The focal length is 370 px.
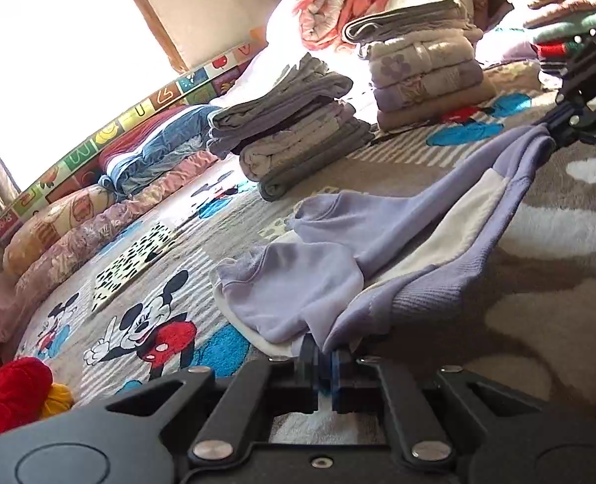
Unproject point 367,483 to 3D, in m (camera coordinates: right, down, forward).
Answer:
(0.011, 0.040, 0.051)

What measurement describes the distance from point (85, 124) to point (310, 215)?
5.265 feet

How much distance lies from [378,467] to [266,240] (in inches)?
19.23

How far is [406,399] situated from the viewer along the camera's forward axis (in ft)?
0.253

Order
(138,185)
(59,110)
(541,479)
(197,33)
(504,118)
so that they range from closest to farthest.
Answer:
(541,479), (504,118), (138,185), (59,110), (197,33)

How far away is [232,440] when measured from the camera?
6.2 centimetres

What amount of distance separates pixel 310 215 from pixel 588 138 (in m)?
0.327

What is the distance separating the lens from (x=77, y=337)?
640mm

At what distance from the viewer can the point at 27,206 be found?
55.48 inches

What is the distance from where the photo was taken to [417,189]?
0.445 metres

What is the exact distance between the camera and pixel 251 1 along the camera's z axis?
178.1cm

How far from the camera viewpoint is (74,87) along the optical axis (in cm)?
146.4

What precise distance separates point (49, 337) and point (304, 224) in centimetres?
77.1

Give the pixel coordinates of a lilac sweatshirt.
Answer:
[371, 230]

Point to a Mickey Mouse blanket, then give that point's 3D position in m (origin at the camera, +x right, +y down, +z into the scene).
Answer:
[143,329], at (-0.228, 0.126, 0.500)

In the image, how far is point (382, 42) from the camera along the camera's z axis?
0.597m

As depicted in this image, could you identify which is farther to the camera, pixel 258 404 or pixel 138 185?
pixel 138 185

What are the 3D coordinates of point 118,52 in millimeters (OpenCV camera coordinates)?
(-924, -964, 1535)
